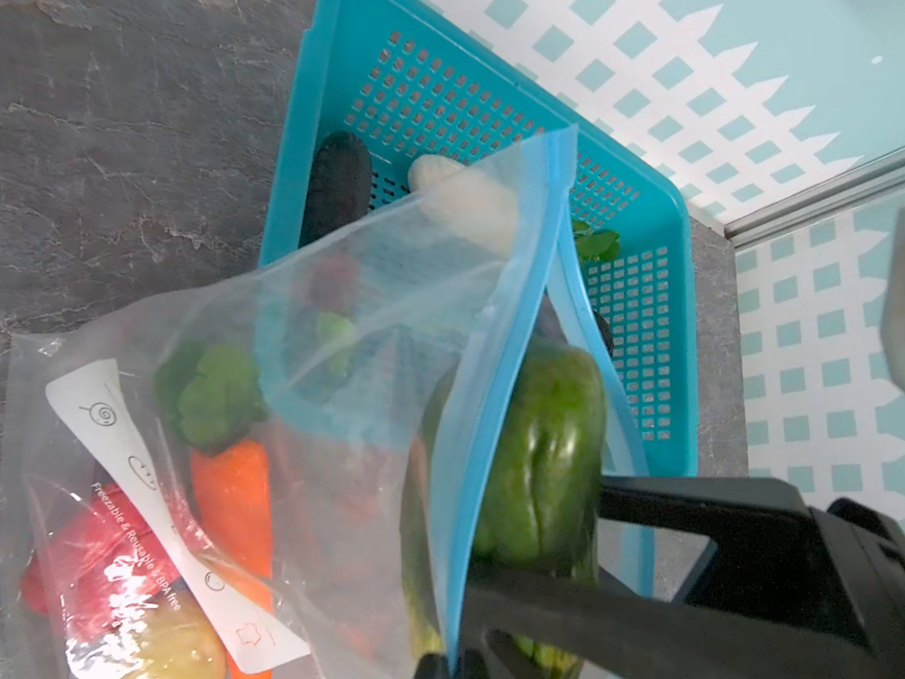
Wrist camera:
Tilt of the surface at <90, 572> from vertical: 51 deg
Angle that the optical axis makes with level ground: 52 deg
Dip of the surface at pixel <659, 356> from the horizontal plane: 81 deg
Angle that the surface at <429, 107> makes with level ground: 77 deg
